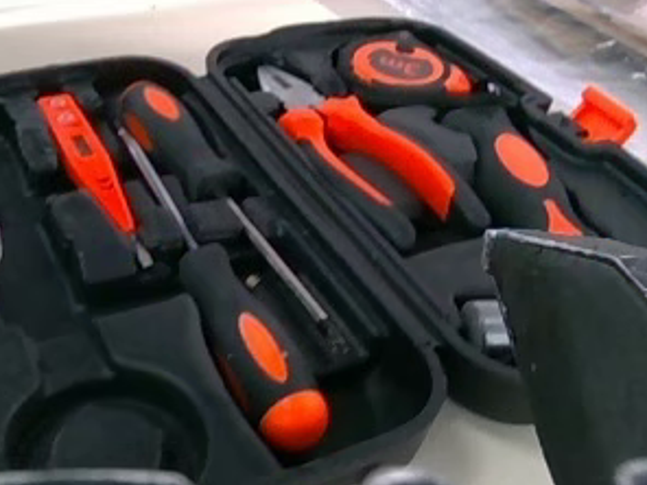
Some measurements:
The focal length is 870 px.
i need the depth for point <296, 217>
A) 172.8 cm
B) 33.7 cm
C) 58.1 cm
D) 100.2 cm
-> B
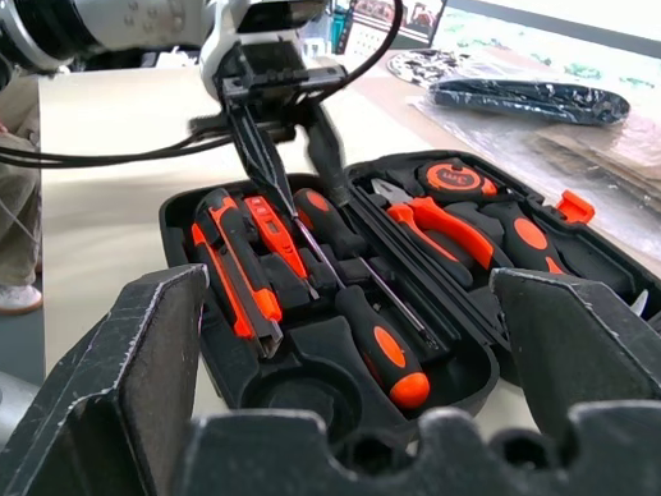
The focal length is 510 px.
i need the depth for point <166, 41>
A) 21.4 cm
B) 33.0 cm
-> B
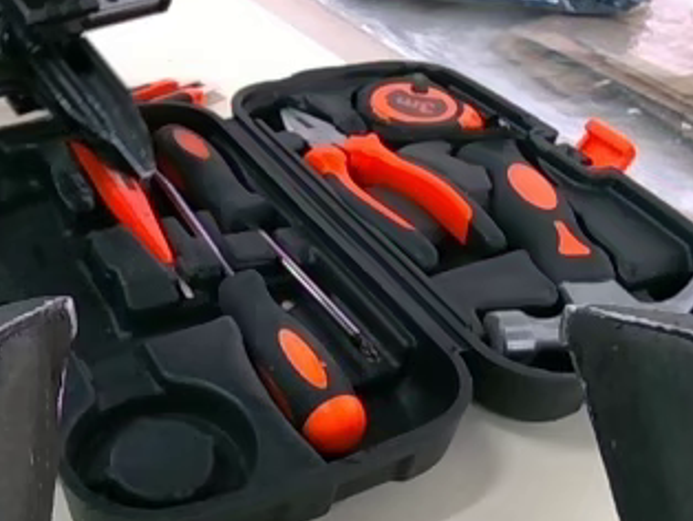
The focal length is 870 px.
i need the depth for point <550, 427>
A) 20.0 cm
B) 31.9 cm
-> B
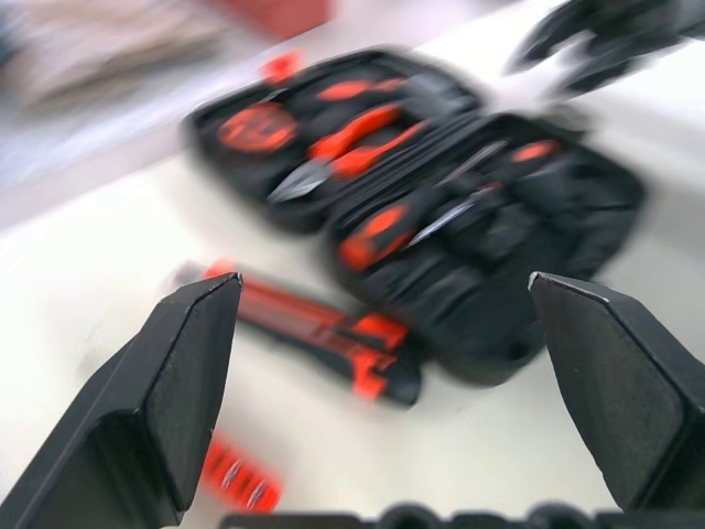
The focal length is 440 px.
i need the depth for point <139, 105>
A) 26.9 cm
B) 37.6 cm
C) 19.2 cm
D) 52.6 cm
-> B
